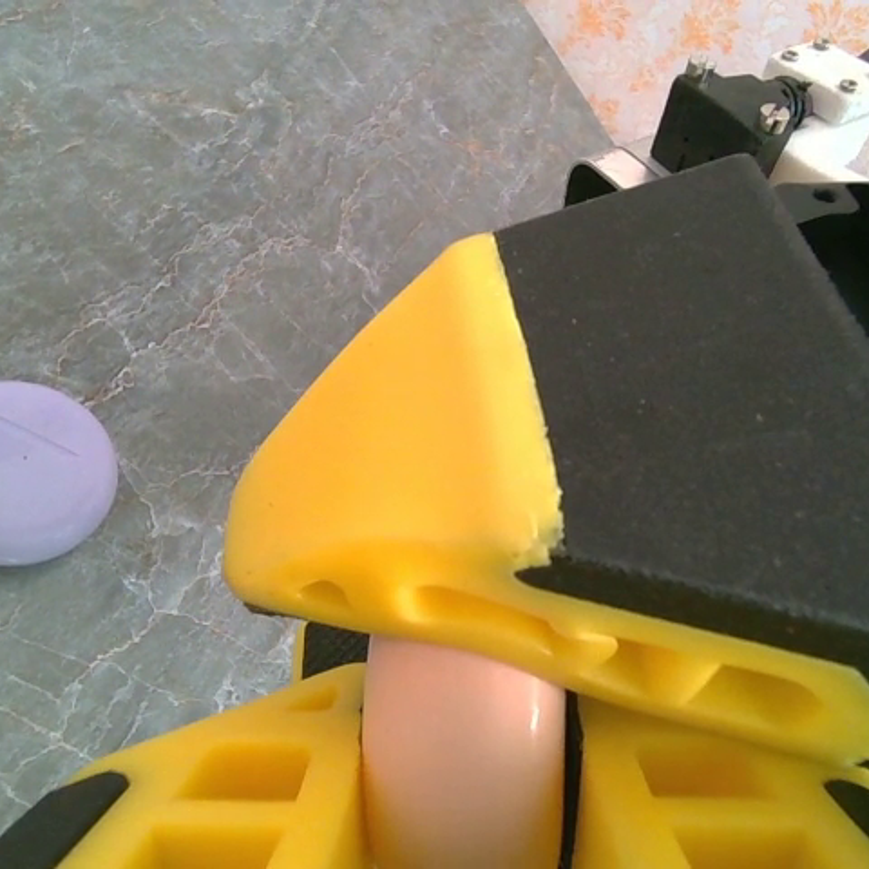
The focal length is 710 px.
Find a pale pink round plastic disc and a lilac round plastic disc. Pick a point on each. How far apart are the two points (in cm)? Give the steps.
Pale pink round plastic disc: pixel (457, 725), depth ≈ 6.4 cm
Lilac round plastic disc: pixel (9, 475), depth ≈ 17.7 cm
Offset across the image ≈ 11.4 cm
Depth offset = 17.7 − 6.4 = 11.3 cm
Distance = √(offset across the image² + depth offset²) = √(11.4² + 11.3²) = 16.1 cm
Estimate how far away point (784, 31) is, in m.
0.544
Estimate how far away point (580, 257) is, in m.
0.064
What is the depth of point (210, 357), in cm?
25.3
